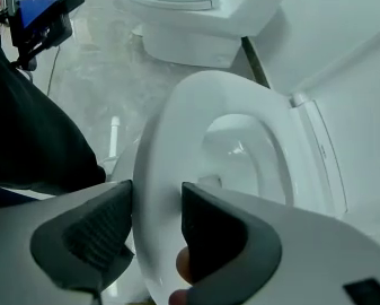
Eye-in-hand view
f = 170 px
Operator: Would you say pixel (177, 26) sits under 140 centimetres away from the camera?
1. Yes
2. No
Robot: 1
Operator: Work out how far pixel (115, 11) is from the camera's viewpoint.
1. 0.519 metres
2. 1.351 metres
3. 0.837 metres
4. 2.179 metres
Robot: 3
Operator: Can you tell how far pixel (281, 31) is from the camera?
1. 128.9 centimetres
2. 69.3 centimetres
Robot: 2
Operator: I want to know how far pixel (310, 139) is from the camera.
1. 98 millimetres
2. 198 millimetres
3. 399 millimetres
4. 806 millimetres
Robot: 3
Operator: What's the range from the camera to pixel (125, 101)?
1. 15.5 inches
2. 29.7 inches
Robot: 2
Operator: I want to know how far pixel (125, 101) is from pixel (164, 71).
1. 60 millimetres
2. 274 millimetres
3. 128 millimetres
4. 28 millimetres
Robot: 2
